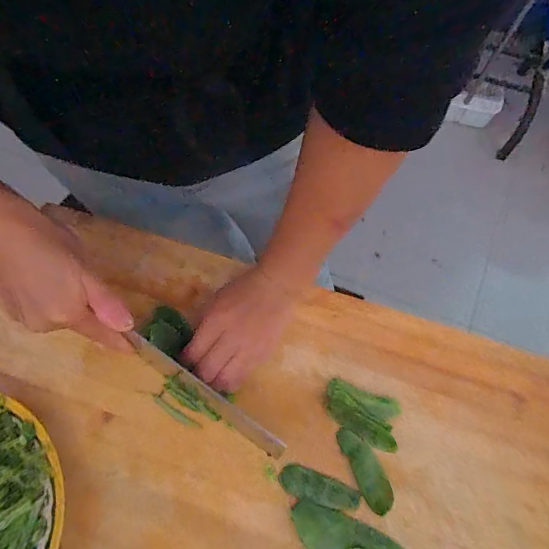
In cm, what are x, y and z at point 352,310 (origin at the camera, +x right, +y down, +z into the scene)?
(7.5, 3.5, 39.6)

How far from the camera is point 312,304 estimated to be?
1.292 ft

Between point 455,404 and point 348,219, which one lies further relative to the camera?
point 455,404

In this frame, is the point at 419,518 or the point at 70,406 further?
the point at 70,406

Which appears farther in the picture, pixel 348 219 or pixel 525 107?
pixel 525 107

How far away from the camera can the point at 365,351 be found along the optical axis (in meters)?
0.38

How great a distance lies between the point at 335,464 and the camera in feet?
1.14

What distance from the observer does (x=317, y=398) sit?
0.37m

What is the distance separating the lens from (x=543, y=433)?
34.7cm

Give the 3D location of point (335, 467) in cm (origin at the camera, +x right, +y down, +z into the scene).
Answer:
(5.1, 16.2, 34.6)

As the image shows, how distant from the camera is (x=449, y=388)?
365mm

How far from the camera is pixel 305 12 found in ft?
1.03

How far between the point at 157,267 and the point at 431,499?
31.9cm

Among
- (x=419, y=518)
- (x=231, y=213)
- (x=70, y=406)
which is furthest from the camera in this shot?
(x=231, y=213)

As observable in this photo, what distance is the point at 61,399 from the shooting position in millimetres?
367

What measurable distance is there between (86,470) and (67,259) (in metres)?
0.18

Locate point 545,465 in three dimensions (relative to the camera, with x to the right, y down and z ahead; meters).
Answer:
(0.223, 0.157, 0.339)

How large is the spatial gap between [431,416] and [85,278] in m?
0.30

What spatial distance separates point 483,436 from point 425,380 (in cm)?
6.2

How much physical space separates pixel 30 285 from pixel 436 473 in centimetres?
34.8

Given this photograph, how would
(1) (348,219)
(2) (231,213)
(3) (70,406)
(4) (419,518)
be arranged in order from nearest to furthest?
(1) (348,219) → (4) (419,518) → (3) (70,406) → (2) (231,213)

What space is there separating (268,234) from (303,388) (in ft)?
0.61

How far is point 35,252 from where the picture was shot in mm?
290
